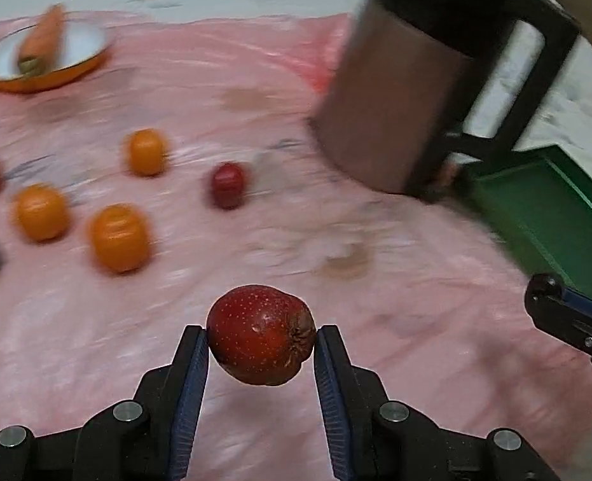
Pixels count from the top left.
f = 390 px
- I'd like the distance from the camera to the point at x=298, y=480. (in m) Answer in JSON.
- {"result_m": 0.173}
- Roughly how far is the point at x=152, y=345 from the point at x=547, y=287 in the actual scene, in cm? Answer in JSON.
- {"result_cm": 22.0}
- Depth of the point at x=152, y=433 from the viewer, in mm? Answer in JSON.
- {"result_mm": 71}
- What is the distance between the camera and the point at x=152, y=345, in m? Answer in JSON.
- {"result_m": 0.205}
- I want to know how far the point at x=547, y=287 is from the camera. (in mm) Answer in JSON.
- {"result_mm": 177}
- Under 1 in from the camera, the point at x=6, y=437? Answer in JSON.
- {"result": false}
